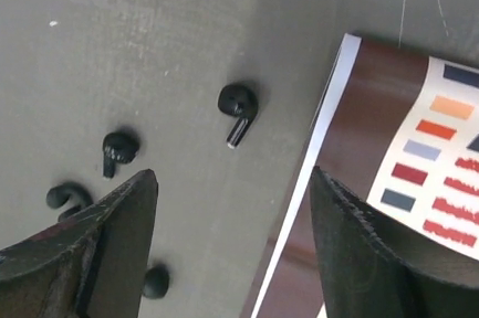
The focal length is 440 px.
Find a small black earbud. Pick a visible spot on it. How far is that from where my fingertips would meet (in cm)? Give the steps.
Where the fingertips would meet: at (233, 178), depth ≈ 14.9 cm
Small black earbud: at (238, 99), depth ≈ 19.4 cm
Ahead = object depth − fingertip depth = 19.4 − 14.9 = 4.5 cm
Right of the fingertips ≈ 0.1 cm
Down from the fingertips ≈ -2.9 cm
Distance = √(ahead² + right² + down²) = √(4.5² + 0.1² + (-2.9)²) = 5.4 cm
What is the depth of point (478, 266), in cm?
7.3
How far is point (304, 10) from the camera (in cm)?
18.0
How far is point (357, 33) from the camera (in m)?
0.178
